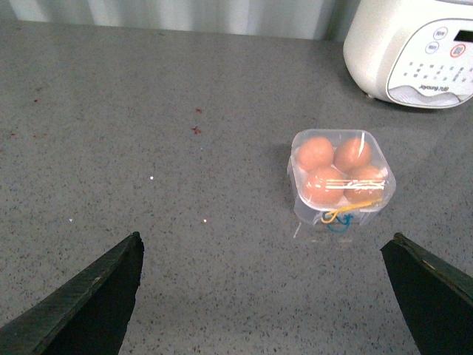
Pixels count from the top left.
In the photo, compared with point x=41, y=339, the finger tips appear higher.
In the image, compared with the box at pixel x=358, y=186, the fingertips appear lower.
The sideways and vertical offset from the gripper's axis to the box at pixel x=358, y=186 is 11.7cm right and 8.5cm down.
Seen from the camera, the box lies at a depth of 30.1cm.
